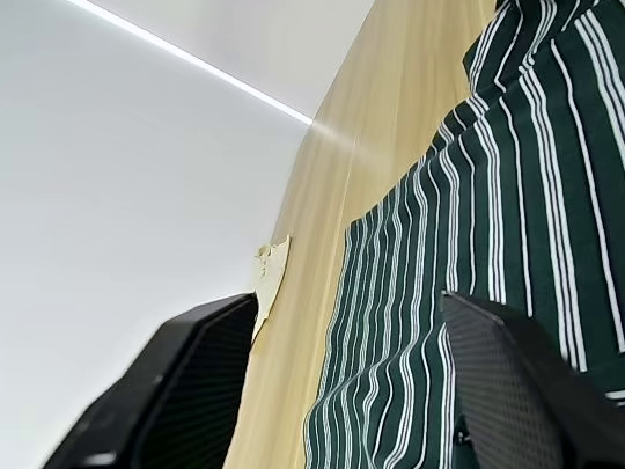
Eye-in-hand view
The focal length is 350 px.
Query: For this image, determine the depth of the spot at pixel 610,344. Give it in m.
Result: 0.120 m
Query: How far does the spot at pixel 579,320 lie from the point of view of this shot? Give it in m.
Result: 0.133 m
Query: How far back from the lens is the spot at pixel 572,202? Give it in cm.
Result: 15.7 cm
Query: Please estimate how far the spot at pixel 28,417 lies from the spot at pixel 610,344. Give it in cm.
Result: 74.7 cm
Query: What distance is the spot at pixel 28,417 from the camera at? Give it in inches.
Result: 21.9 in
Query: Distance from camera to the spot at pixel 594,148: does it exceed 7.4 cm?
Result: yes
